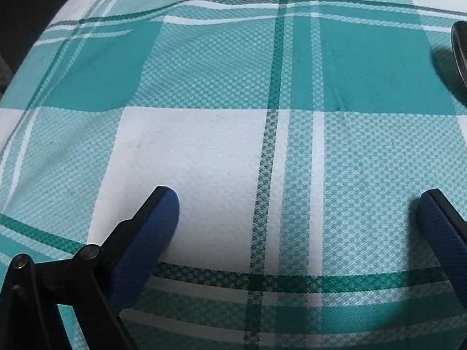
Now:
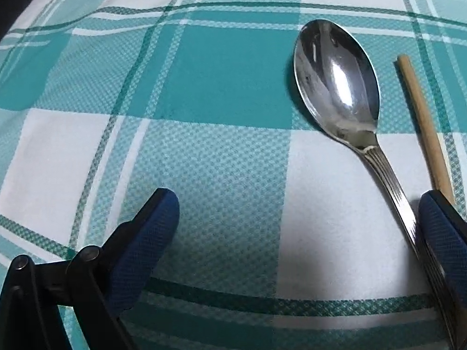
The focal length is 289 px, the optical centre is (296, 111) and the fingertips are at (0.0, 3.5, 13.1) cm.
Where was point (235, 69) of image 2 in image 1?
[390, 63]
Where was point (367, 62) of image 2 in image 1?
out of view
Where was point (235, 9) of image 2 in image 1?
[360, 6]
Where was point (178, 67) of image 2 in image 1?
[331, 59]
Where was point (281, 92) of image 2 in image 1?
[438, 83]
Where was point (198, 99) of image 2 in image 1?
[368, 90]
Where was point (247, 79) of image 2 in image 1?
[405, 72]
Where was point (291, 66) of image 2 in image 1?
[437, 61]
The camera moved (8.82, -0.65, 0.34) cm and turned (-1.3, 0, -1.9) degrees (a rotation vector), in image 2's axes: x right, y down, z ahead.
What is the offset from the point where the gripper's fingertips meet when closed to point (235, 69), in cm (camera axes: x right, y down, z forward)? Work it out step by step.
Same point in image 1: (390, 63)
Lens distortion: small
With the camera's turn undone = (390, 63) rotated by (1.3, 0, 1.9) degrees = (392, 59)
Disparity in x = 392 - 235 = 157 px
Pixels from centre = 392 - 296 = 96 px
Depth = (focal length * move right - pixels from centre * move ahead) / disparity = (289 * 8.82 - 96 * 0.34) / 157 = (2548.98 - 32.64) / 157 = 2516.34 / 157 = 16.0 cm
Right of the camera = (x - centre x) * depth / focal length = (235 - 296) * 16.0 / 289 = -3.4 cm
Down from the camera = (y - centre y) * depth / focal length = (69 - 111) * 16.0 / 289 = -2.3 cm
Offset = (right, down, depth) - fingertips = (-3.4, -2.3, 16.0) - (0.0, 3.5, 13.1) = (-3.4, -5.8, 2.9) cm
Between the fingers? no
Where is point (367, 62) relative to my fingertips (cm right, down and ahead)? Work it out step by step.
Same point in image 1: out of view, so can't triangulate
Depth by eye ~ 13.7 cm
Right of the camera ~ 3.5 cm
Down from the camera ~ -2.4 cm
Offset = (right, down, depth) - fingertips = (3.5, -2.4, 13.7) - (0.0, 3.5, 13.1) = (3.5, -5.9, 0.6) cm
Between the fingers? no
